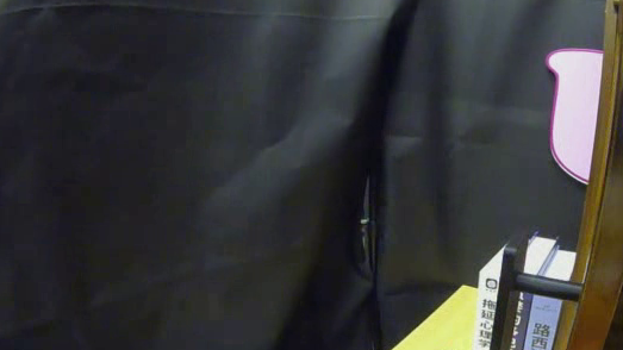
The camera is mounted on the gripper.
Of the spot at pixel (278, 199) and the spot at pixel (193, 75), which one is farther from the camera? The spot at pixel (278, 199)
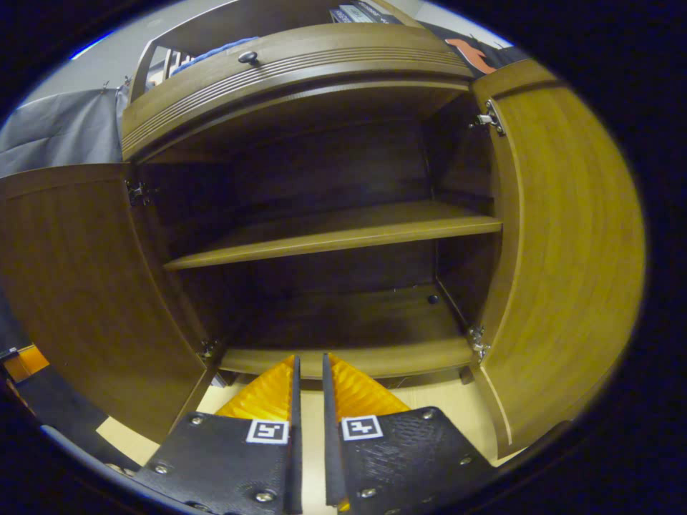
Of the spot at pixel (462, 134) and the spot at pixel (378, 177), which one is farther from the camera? The spot at pixel (378, 177)
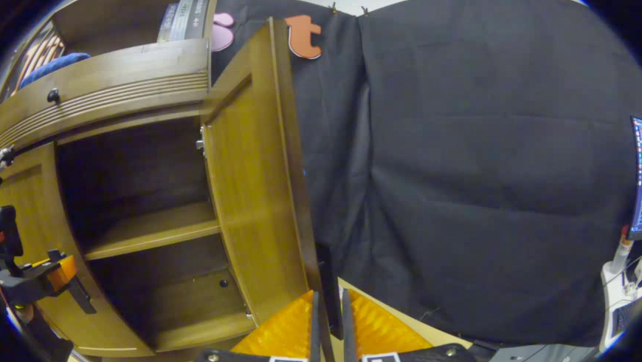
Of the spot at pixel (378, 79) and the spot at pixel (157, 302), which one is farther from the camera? The spot at pixel (378, 79)
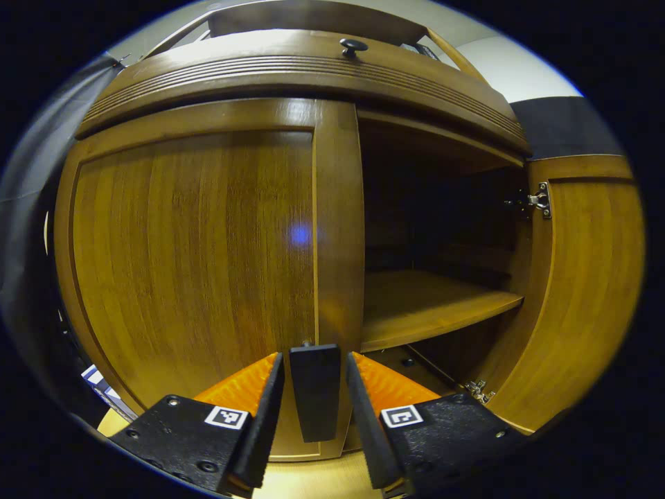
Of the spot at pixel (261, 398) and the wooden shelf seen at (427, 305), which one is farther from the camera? The wooden shelf seen at (427, 305)
